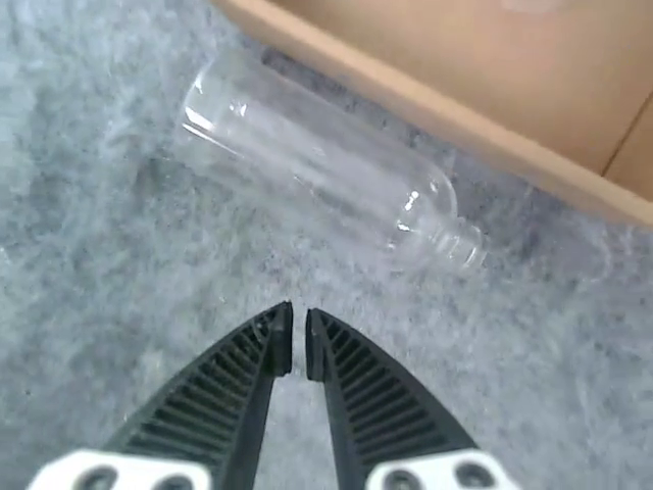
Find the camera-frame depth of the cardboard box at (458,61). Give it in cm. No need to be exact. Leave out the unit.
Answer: 18
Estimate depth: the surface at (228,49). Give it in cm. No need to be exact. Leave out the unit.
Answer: 18
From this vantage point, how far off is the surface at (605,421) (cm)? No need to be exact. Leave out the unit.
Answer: 21
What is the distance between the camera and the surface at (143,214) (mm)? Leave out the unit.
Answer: 188
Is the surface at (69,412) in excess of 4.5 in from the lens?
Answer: yes
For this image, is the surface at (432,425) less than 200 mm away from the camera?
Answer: yes
